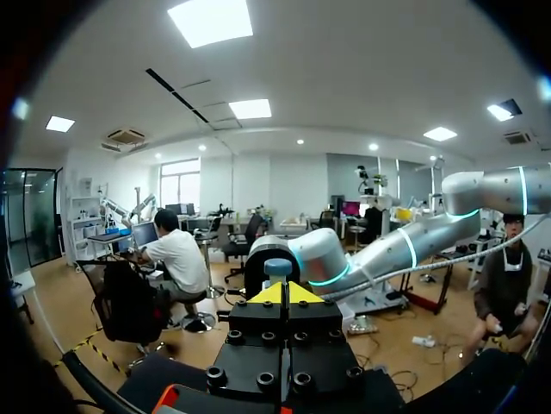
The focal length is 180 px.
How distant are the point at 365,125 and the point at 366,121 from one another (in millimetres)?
200

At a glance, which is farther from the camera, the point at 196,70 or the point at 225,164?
the point at 225,164

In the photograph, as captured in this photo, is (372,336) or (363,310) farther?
(363,310)

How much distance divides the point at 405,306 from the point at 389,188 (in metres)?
4.390

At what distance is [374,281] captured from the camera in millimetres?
331

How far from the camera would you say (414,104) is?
180.0 centimetres

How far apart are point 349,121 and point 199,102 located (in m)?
2.536

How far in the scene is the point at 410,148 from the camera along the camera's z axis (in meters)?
3.596

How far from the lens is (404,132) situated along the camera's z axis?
2.896 metres

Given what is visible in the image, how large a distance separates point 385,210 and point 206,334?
7.326 feet

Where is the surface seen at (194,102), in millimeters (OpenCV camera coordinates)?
(-1287, -1620, 2010)

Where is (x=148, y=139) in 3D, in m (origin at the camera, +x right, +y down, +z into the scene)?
(-2.975, -1.675, 2.928)

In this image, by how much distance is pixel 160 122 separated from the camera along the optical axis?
2.333 m

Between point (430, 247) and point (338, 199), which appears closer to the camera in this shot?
point (430, 247)

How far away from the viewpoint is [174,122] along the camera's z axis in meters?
2.516

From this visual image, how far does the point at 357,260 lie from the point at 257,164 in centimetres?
479.8

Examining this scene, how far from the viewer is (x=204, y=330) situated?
1.369 meters

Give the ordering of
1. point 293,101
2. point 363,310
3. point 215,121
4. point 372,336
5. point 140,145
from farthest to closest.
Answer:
1. point 140,145
2. point 215,121
3. point 293,101
4. point 363,310
5. point 372,336

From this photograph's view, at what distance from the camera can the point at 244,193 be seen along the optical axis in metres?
4.880

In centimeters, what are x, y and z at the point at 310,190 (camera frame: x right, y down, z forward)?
(72.1, -70.3, 498.3)

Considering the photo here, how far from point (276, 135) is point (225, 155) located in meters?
1.982

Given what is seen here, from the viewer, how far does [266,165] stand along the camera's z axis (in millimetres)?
4849

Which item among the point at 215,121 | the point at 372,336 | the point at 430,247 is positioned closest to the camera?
the point at 430,247
